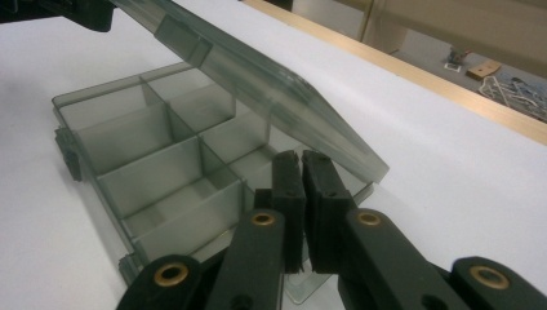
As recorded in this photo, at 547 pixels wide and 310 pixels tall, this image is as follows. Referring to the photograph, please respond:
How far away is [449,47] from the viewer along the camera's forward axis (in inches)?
85.38

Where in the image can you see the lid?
(258, 83)

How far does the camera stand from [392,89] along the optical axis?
0.332m

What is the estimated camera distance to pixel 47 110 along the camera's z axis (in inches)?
9.96

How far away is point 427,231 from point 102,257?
0.211 metres

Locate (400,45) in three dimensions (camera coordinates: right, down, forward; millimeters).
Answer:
(937, -801, 2052)

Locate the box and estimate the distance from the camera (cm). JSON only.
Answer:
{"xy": [149, 160], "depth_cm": 16.7}

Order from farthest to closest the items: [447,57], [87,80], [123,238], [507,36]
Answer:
[447,57]
[507,36]
[87,80]
[123,238]

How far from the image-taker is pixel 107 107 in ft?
0.744

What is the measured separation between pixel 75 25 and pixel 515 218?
0.531m

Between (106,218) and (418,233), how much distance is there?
0.691ft

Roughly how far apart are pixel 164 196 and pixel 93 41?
27.5 centimetres

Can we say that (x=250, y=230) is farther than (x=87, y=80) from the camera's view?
No

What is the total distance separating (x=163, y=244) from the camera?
0.467ft

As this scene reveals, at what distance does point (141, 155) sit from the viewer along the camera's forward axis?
0.220 meters

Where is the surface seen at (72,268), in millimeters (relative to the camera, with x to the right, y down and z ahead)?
(-114, 64, 158)

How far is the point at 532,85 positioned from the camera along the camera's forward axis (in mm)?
1797

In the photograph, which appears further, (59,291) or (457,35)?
(457,35)

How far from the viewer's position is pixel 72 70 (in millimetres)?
302
